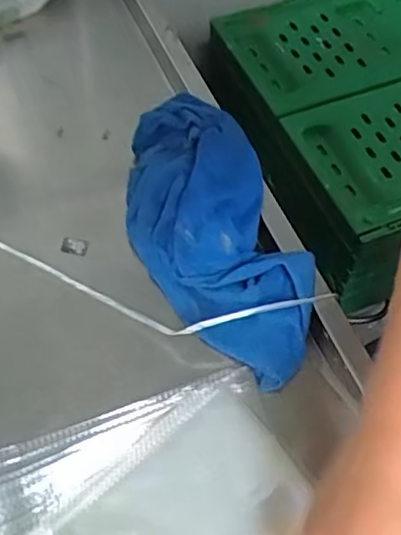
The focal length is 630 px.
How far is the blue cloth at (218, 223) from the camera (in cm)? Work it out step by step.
Opposite edges: (144, 113), (292, 378)
Physical size ~ 28.1 cm
Size in the image = sqrt((292 - 144)**2 + (378 - 113)**2) = 304 px
Distance = focal length * physical size / size in the image = 630 * 28.1 / 304 = 58.2 cm
